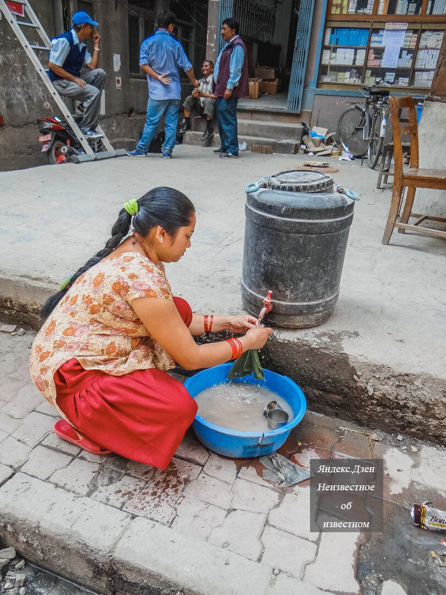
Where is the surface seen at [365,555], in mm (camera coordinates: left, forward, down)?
(-543, 1701, 977)

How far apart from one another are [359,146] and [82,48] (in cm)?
524

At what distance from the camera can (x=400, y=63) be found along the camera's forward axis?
8289 millimetres

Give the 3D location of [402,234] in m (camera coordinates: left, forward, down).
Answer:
(-1.68, 4.20, -0.59)

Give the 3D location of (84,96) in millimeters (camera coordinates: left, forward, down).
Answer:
(2042, 6605, -2967)

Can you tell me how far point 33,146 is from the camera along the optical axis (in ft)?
28.0

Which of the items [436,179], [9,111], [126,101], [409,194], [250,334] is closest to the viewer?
[250,334]

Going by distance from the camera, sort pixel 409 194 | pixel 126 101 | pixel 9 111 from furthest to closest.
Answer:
pixel 126 101
pixel 9 111
pixel 409 194

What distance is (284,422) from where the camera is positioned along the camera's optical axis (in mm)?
2135

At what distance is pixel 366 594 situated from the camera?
1.56m

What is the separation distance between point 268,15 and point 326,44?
4091 millimetres

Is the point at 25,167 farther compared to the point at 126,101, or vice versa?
the point at 126,101

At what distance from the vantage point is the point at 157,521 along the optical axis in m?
1.73

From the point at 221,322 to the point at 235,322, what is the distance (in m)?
0.09

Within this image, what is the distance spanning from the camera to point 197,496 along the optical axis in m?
1.87

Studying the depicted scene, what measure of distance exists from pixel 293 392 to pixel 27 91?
26.9 ft

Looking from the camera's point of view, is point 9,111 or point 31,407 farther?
point 9,111

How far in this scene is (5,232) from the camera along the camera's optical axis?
3557 millimetres

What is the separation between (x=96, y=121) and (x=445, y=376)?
21.5 ft

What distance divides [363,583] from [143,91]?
12211 mm

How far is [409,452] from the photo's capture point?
87.0 inches

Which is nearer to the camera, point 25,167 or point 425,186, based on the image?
point 425,186

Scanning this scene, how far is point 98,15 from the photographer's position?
9.48m
